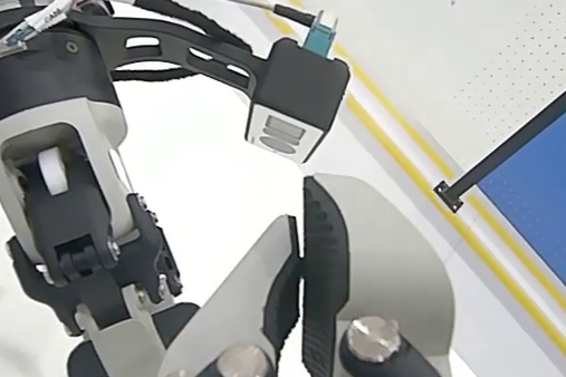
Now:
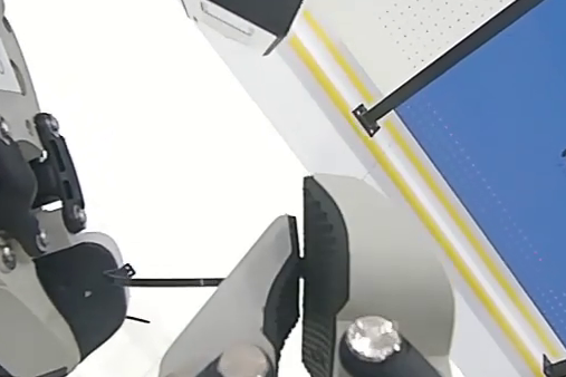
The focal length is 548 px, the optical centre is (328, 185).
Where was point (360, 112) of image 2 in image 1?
[441, 189]
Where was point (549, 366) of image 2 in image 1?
out of view
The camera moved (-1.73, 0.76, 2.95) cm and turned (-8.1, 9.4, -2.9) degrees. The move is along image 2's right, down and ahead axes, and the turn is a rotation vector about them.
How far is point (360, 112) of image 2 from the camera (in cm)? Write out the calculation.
Match in image 1: (441, 189)
Lens distortion: small
Without the rotation = (441, 189) rotated by (8.1, -9.4, 2.9) degrees = (352, 115)
Disparity in x = 352 - 360 = -8 px, too small to triangulate
Estimated depth ≈ 194.8 cm
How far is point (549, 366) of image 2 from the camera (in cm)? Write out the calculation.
Match in image 1: out of view, so can't triangulate
Estimated depth ≈ 226.2 cm
